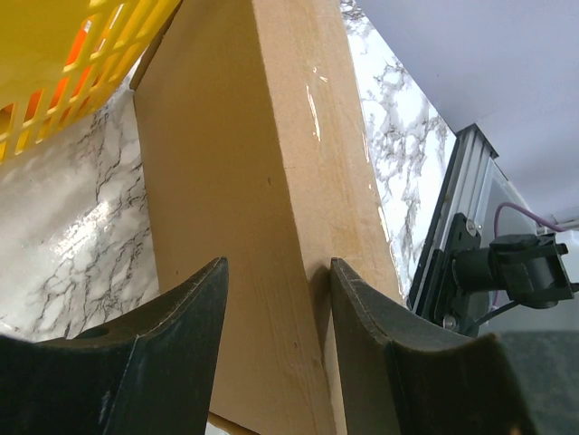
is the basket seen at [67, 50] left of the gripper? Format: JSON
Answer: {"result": true}
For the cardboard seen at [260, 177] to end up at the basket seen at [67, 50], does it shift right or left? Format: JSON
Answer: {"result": "left"}
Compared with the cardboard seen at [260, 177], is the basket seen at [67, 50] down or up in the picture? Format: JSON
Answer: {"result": "up"}
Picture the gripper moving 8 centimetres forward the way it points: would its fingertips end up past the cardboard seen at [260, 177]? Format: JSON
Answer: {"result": true}
